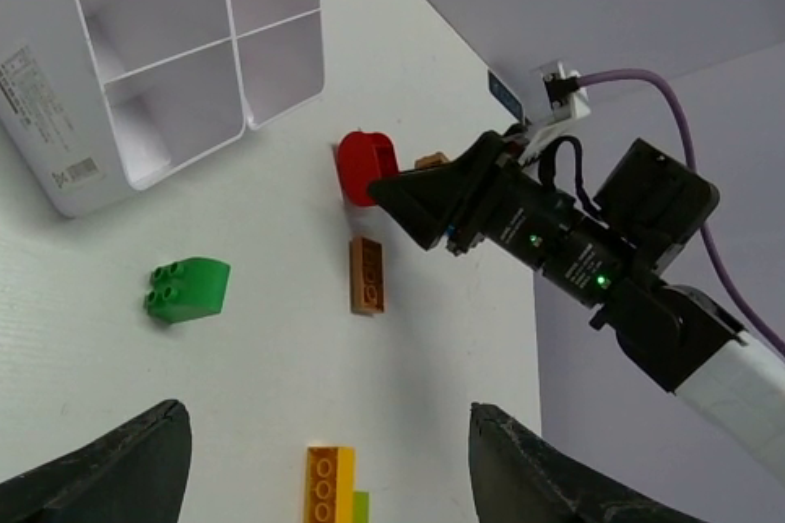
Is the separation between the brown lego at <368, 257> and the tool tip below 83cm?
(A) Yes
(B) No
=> (A) Yes
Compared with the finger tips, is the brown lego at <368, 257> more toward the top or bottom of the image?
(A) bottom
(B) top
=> (B) top
